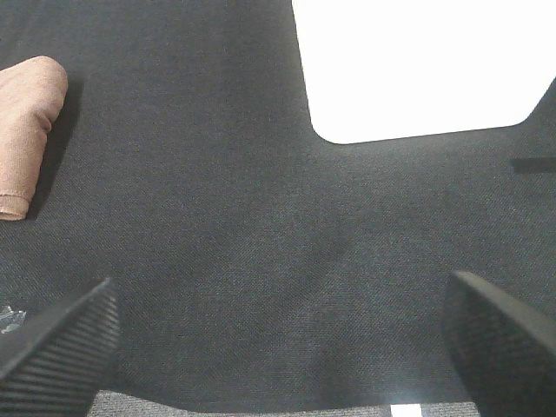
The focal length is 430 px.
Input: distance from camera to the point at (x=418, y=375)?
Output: approximately 31 centimeters
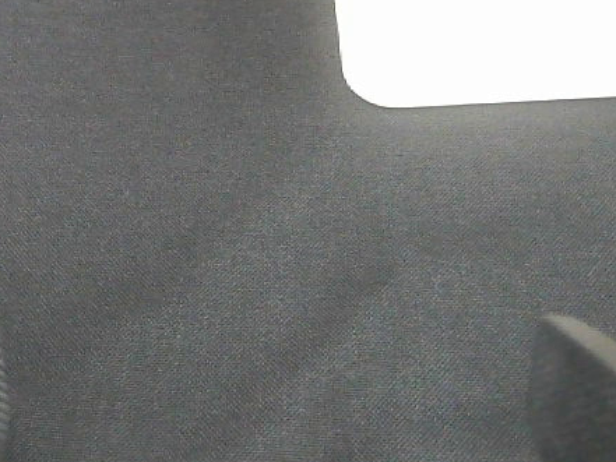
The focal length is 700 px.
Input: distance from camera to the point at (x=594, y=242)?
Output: approximately 39 centimeters
